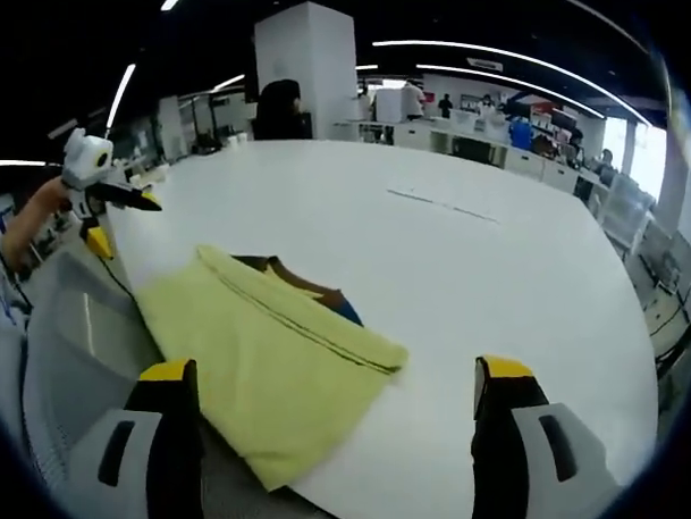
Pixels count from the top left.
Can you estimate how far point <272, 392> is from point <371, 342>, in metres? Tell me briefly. 0.108 metres
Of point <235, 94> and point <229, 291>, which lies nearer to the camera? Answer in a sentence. Point <229, 291> is nearer the lens.
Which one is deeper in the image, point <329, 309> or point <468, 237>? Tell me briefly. Farther: point <468, 237>
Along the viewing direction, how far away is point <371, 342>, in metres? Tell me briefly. 0.232 metres from the camera.
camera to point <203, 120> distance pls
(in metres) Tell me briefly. Close to 4.620 metres.
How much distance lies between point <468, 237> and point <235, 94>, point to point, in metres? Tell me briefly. About 6.368 metres.
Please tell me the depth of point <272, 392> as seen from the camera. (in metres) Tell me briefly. About 0.189 metres.
